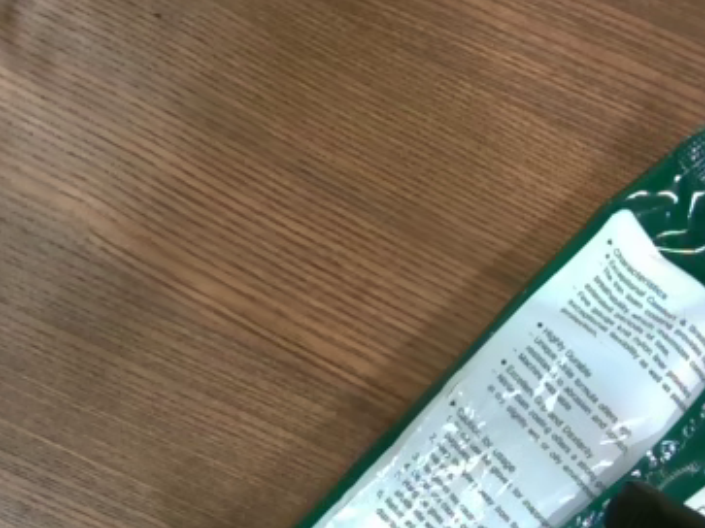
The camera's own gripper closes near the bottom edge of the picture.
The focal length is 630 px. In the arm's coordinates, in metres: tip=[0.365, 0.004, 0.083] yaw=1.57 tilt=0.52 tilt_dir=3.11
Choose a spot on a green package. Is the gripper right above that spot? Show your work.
Green package: pixel (678, 365)
Going straight down, the gripper lands at: (267, 433)
Offset right in the picture ≈ 0.117 m
Offset up in the picture ≈ 0.021 m
Picture right, in the arm's axes = (cos(yaw), sin(yaw)) = (cos(1.57), sin(1.57)) = (0.001, 1.000)
Picture up, in the arm's axes = (-sin(yaw), cos(yaw)) = (-1.000, 0.001)
Move = offset right · picture right + offset up · picture up = 0.117 · (0.001, 1.000) + 0.021 · (-1.000, 0.001) = (-0.021, 0.117) m
Goal = tip + move = (0.365, 0.004) + (-0.021, 0.117) = (0.344, 0.121) m
Length of the move = √((-0.021)² + 0.117²) = 0.119 m
Lined up (within 0.02 m)? 0.119 ≥ 0.02, so no
